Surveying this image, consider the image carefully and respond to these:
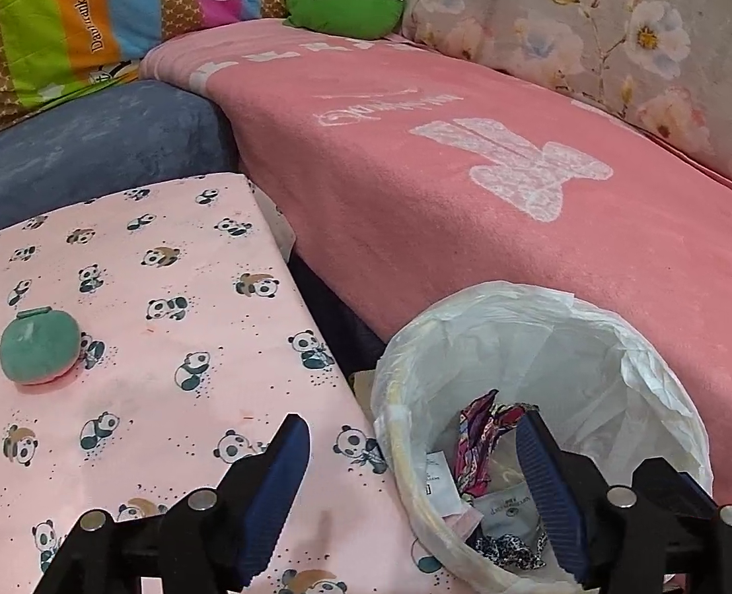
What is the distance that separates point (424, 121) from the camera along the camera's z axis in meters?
0.51

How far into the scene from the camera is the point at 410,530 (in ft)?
0.64

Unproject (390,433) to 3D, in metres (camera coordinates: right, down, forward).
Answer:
(0.013, 0.078, 0.225)

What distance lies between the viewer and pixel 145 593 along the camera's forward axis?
0.486ft

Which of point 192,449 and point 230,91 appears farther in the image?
point 230,91

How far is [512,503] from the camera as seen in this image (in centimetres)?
36.4

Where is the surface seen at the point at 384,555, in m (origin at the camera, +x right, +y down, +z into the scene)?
(0.006, 0.135, 0.183)

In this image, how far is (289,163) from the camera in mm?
545

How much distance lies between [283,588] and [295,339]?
0.17m

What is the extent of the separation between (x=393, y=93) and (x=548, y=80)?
19.98 inches

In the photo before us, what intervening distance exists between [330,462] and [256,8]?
1.19 m

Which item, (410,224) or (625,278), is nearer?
(625,278)

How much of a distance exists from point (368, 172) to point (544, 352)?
0.875 ft

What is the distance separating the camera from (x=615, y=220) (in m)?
0.40

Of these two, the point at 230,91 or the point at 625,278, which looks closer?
the point at 625,278

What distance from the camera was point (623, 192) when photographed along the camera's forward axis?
454 mm

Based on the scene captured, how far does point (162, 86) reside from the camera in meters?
0.74

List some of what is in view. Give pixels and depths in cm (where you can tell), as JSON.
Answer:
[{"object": "trash bin", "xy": [660, 371], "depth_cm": 26.4}, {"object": "floral fabric", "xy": [641, 15], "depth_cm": 55.7}, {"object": "panda-print desk", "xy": [132, 411], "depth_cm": 22.6}, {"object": "round teal case", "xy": [39, 348]}]
